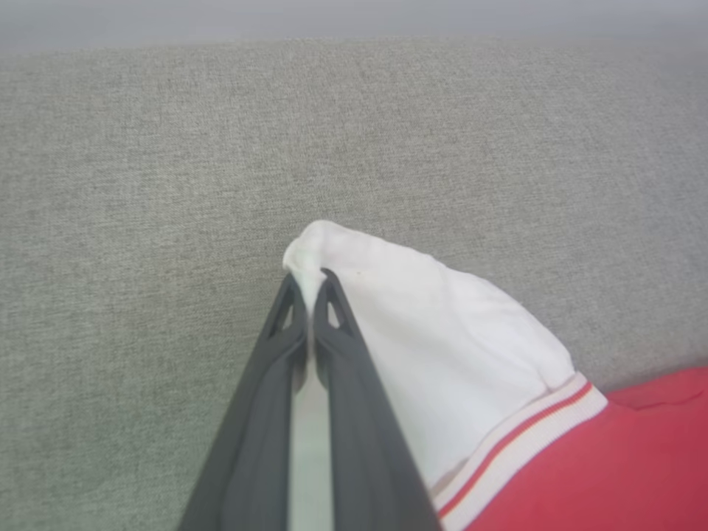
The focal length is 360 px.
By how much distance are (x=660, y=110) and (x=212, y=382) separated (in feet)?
1.055

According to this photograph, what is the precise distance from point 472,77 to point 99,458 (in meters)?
0.265

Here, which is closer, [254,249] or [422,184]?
[254,249]

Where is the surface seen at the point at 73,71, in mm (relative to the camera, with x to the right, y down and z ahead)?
(-144, -100, 169)

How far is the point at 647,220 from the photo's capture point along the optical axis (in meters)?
0.212

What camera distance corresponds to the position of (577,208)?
0.203 m

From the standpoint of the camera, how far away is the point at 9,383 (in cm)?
12.6

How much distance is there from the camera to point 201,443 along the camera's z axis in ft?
0.446

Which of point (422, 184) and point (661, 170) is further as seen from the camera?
point (661, 170)

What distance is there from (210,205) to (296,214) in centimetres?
4.0

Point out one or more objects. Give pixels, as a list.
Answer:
- white sleeve [419,310]

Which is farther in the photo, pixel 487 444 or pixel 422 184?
pixel 422 184

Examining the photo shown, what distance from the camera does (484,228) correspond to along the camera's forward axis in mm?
186

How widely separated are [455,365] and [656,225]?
0.157m

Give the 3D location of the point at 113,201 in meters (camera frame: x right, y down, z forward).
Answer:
(-0.107, -0.029, 0.153)

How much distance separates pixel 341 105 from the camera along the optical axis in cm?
19.2

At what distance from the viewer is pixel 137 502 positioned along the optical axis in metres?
0.127

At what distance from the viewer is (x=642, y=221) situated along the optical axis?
21.0 cm
